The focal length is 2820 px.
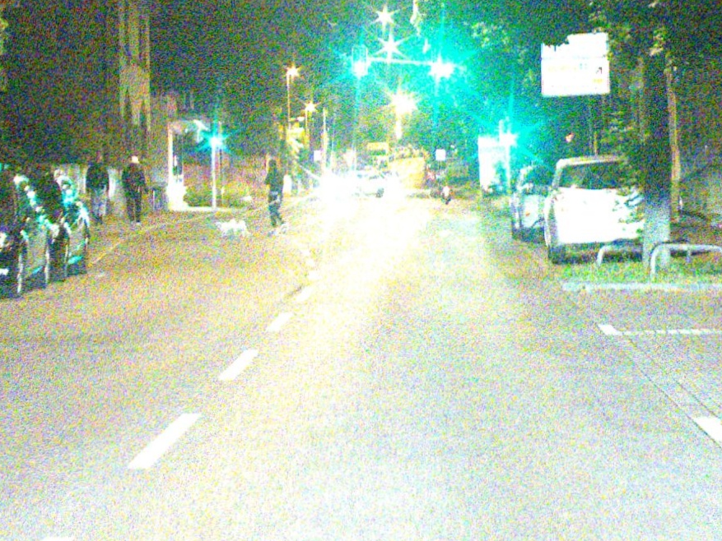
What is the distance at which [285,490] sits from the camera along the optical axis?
1298cm

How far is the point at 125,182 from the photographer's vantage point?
2815 inches

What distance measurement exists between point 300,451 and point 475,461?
1004 millimetres

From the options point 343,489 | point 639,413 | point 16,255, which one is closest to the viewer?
point 343,489

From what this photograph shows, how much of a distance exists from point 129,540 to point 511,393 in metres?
7.38

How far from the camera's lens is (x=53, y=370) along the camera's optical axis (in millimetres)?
20315

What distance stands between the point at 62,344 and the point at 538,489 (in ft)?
34.8

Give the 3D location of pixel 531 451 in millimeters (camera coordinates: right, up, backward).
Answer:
(892, -944, -14767)

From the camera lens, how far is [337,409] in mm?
17158

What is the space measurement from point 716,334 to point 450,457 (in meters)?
9.70

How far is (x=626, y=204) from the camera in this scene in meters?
42.2

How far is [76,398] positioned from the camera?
18.1 metres

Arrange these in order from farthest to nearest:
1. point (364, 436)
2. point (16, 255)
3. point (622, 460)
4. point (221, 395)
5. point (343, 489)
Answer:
point (16, 255), point (221, 395), point (364, 436), point (622, 460), point (343, 489)

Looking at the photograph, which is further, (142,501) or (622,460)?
(622,460)

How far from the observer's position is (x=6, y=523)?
11750mm

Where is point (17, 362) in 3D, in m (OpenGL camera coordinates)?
(-2.56, -0.68, -21.21)

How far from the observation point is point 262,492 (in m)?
12.8

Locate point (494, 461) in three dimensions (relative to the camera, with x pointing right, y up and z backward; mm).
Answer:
(676, -961, -14282)

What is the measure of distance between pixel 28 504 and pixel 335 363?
27.8 ft

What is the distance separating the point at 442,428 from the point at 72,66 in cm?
5938

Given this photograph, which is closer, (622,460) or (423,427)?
(622,460)

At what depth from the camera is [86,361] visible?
2114 centimetres
